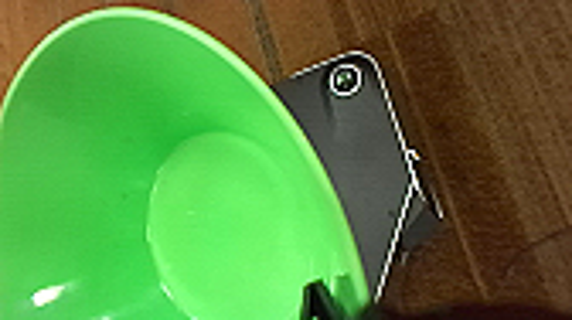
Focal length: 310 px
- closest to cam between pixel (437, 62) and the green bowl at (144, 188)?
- The green bowl at (144, 188).
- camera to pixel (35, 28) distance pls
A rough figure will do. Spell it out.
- One hundred fifty-two centimetres.
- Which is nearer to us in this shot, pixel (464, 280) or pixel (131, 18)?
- Pixel (131, 18).
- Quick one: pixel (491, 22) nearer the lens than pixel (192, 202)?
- No.
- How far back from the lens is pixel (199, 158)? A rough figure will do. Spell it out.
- Eighteen centimetres.
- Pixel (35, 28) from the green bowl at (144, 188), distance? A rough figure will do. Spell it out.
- One hundred eighty-eight centimetres.
